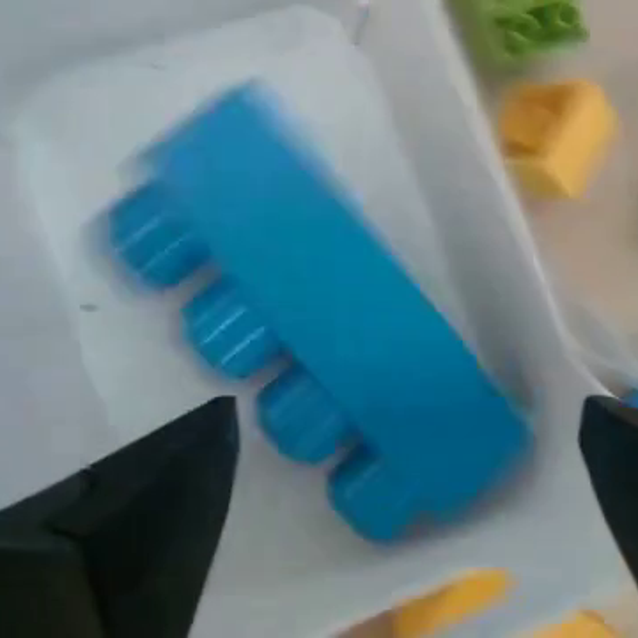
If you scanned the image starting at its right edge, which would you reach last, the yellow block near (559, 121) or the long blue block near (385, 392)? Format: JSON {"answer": "the long blue block"}
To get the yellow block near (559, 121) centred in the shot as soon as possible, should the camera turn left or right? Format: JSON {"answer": "right"}
